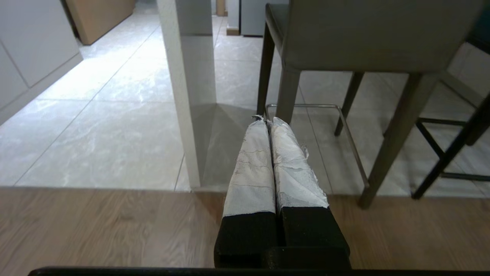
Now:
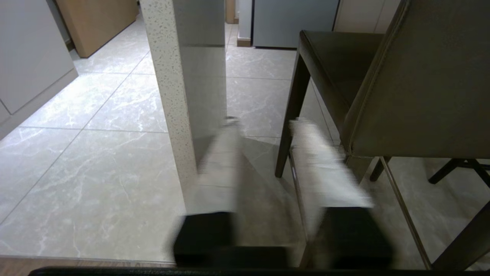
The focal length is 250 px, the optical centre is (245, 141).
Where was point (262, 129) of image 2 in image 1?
[247, 99]
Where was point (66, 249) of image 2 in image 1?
[85, 182]
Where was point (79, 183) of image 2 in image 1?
[91, 139]
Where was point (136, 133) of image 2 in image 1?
[138, 103]
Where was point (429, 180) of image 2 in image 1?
[383, 135]
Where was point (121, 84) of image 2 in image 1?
[122, 66]
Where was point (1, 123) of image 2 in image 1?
[21, 94]
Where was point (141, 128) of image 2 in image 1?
[141, 100]
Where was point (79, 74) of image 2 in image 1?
[83, 58]
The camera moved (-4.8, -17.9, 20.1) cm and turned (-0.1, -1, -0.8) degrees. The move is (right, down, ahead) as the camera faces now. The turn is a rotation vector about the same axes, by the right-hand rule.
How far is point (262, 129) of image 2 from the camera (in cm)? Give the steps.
Same point in image 1: (247, 99)
Lens distortion: small
With the camera's turn undone = (247, 99) rotated by (0.1, 1, 0.8) degrees = (252, 99)
Shift in y = 99 − 129 = -30 px
Pixels from centre = 99 − 141 = -42 px
Depth = (focal length × move down − pixels from centre × move ahead) ÷ shift = (250 × (-17.9) − (-42) × 20.1) ÷ (-30) = (-4475 − (-844.2)) ÷ (-30) = -3630.8 ÷ (-30) = 121.0 cm
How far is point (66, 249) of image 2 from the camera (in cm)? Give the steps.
Same point in image 1: (85, 182)
Lens distortion: small
With the camera's turn undone = (85, 182) rotated by (0.1, 1, 0.8) degrees = (91, 179)
Shift in y = 179 − 249 = -70 px
Pixels from centre = 179 − 141 = 38 px
Depth = (focal length × move down − pixels from centre × move ahead) ÷ shift = (250 × (-17.9) − 38 × 20.1) ÷ (-70) = (-4475 − 763.8) ÷ (-70) = -5238.8 ÷ (-70) = 74.8 cm
